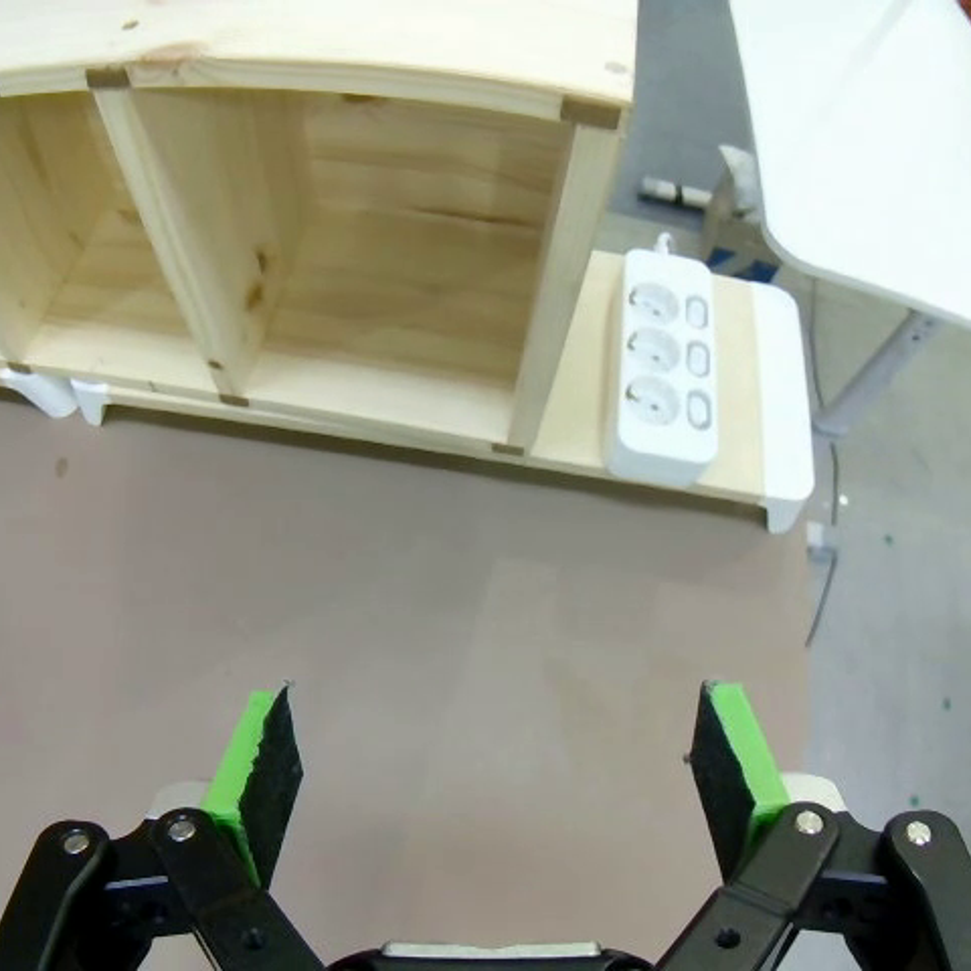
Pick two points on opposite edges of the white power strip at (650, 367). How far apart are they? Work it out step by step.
Physical span ≈ 7.2 cm
Edge pixels: (611, 365), (714, 372)
Apparent span = √((714 - 611)² + (372 - 365)²) = 103 px
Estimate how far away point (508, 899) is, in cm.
42.6
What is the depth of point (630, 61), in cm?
23.4
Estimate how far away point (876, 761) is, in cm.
134.5
